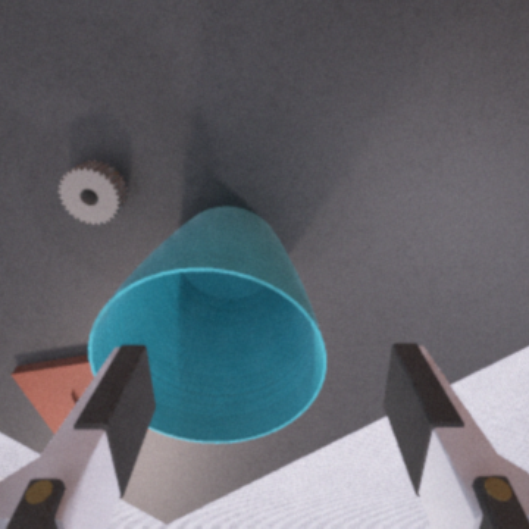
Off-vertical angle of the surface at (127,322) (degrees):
8 deg
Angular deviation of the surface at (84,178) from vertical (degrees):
88 deg
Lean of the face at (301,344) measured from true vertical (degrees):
8 deg
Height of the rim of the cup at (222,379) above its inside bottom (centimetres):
9.7 centimeters
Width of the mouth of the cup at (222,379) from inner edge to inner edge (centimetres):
9.5 centimeters
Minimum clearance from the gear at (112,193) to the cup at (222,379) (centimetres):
3.2 centimeters
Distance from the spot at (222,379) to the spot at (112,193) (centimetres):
11.9 centimeters
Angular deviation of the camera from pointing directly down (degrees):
30 deg
